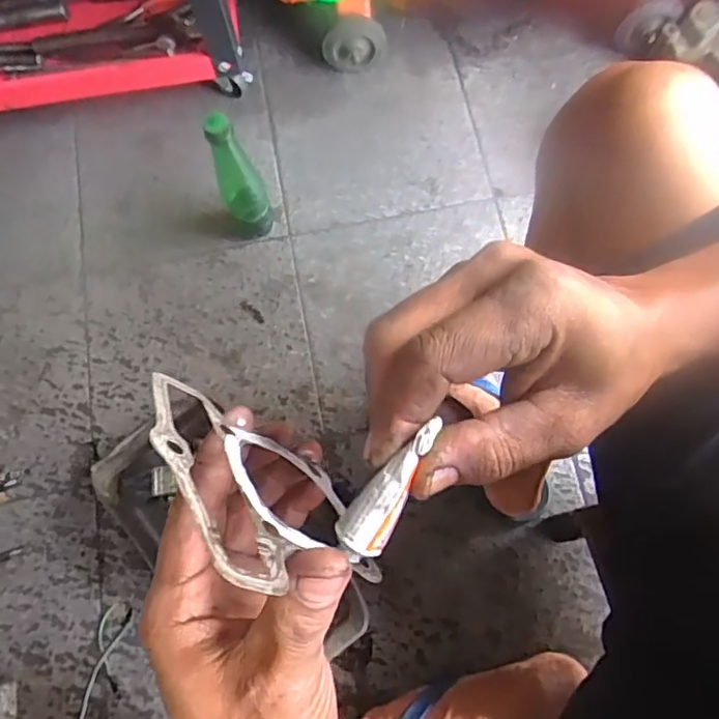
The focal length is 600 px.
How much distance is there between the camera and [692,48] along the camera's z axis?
86.1 centimetres

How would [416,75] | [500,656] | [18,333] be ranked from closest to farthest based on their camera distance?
[500,656], [18,333], [416,75]

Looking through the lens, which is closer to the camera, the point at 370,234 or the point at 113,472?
the point at 113,472

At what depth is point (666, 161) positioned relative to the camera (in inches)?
15.52

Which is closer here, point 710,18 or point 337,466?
point 337,466

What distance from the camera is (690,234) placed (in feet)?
1.343

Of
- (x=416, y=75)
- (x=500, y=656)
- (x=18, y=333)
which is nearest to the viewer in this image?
(x=500, y=656)

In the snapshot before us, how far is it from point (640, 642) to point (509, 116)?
0.709 meters

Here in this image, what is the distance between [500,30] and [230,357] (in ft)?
2.121

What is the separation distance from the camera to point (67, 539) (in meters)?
0.740

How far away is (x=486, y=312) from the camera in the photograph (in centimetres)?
19.6

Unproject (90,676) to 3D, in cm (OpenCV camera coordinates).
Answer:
(-30.8, 36.2, 68.7)

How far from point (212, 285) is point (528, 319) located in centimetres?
69.4

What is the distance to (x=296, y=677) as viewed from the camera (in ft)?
0.683

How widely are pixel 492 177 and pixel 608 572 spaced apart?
55.6 centimetres

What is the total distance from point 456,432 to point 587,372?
0.050 metres

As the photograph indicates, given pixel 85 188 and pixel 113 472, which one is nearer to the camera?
pixel 113 472

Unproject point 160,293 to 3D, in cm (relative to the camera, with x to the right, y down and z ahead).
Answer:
(-28.0, -9.2, 84.1)

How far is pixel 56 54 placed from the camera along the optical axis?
0.864 meters

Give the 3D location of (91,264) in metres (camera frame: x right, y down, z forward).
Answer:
(-0.384, -0.136, 0.860)

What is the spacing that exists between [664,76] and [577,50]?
0.593 metres

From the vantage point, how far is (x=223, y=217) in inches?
33.69

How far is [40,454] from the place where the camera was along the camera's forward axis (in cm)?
77.0
